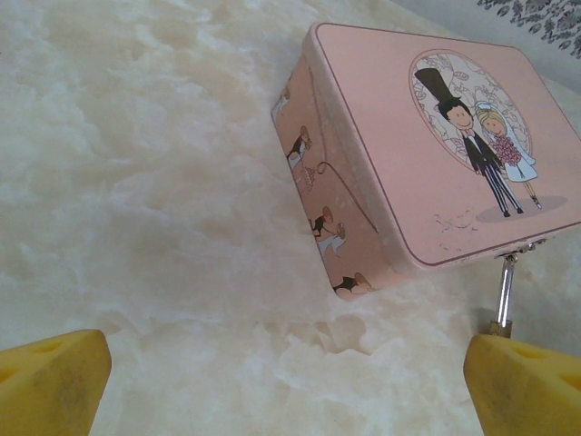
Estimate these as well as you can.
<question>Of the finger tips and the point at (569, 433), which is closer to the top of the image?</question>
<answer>the finger tips</answer>
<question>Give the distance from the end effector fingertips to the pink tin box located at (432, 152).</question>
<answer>18.2 centimetres</answer>
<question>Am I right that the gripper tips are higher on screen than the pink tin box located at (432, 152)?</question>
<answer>no</answer>
